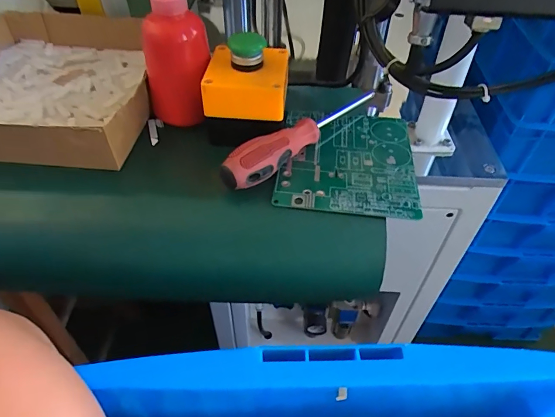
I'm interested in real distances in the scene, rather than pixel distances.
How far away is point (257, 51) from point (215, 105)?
0.197ft

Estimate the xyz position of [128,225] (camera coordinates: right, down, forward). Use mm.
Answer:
(-127, 15, 341)

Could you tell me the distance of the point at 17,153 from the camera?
1.141ft

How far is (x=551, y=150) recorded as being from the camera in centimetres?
68.5

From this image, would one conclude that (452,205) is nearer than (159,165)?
No

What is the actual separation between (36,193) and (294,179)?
22.7 centimetres

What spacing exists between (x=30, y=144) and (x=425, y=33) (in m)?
0.325

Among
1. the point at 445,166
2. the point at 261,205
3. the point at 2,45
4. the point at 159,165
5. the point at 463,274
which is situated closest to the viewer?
the point at 261,205

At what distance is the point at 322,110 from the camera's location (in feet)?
1.384

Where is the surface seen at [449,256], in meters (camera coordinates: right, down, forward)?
(0.272, 0.077, 0.635)

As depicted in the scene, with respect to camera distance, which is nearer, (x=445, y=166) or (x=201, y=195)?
(x=201, y=195)

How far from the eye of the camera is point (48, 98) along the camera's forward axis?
420 millimetres

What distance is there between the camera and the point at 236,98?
0.344m

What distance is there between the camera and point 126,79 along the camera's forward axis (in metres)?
0.448

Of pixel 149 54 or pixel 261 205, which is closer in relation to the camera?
pixel 261 205

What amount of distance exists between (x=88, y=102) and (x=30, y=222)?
0.151 metres

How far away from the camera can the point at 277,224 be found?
1.084ft

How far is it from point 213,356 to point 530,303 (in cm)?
100.9

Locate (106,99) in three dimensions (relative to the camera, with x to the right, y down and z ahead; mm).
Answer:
(-185, -118, 434)

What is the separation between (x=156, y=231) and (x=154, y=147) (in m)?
0.097

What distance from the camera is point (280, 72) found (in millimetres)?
343

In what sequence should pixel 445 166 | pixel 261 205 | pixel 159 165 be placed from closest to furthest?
pixel 261 205 < pixel 159 165 < pixel 445 166

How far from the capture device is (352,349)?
309mm
